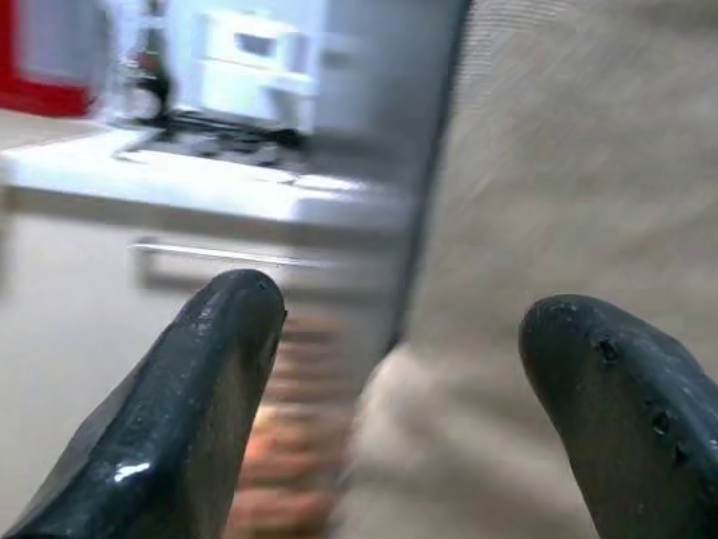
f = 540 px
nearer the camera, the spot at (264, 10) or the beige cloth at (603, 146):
the beige cloth at (603, 146)
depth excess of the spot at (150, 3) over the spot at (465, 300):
74 cm
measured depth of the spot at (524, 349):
11 cm
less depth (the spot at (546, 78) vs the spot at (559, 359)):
the spot at (559, 359)
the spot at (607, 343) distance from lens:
8 cm
